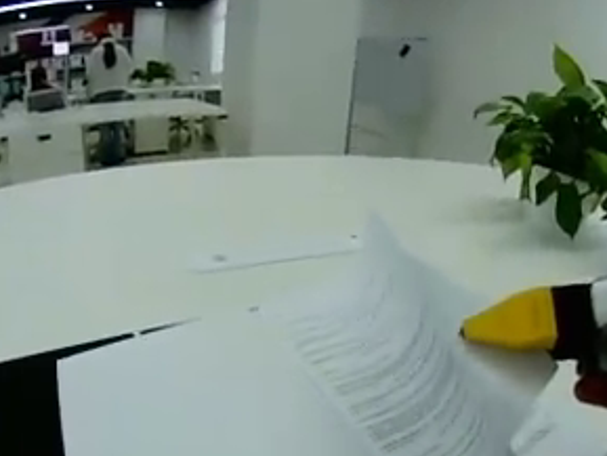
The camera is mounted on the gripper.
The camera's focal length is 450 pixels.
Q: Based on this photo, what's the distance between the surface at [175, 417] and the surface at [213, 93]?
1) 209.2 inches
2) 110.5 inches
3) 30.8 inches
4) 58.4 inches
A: 1)
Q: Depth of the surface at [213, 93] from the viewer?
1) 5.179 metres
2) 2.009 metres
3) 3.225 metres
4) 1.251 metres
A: 1)
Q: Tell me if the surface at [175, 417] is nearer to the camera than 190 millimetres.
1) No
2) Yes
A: 1)
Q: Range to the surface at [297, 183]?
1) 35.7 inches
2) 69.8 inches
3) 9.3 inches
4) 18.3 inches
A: 1)
